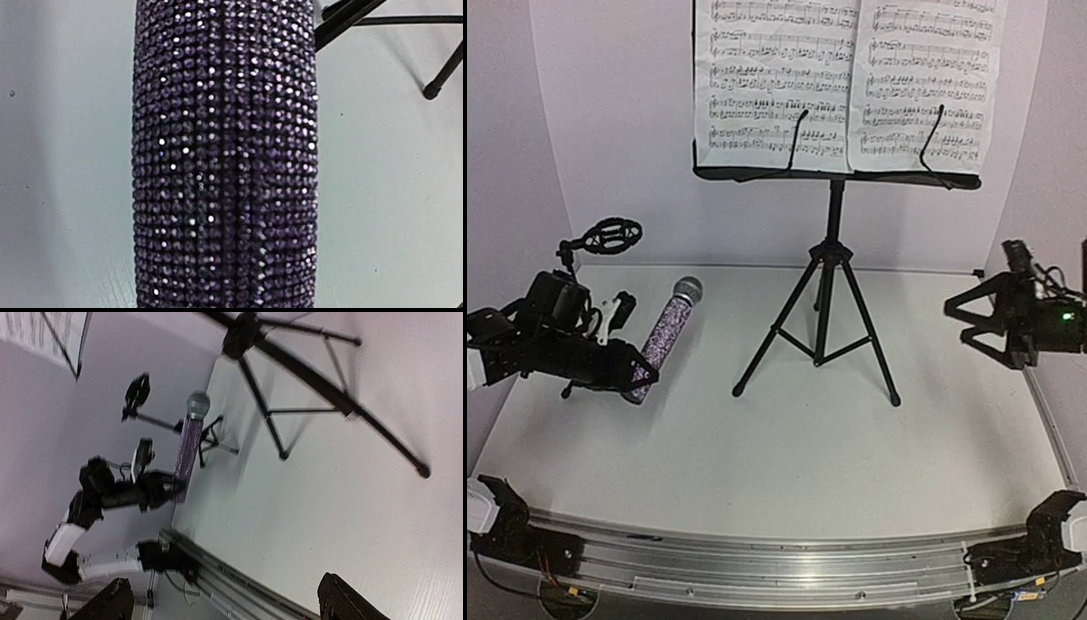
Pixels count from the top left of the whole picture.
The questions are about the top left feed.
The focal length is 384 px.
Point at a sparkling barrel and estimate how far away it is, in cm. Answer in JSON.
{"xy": [225, 202], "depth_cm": 6.7}
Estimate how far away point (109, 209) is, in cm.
24.8
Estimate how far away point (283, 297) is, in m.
0.07
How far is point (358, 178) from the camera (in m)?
0.35
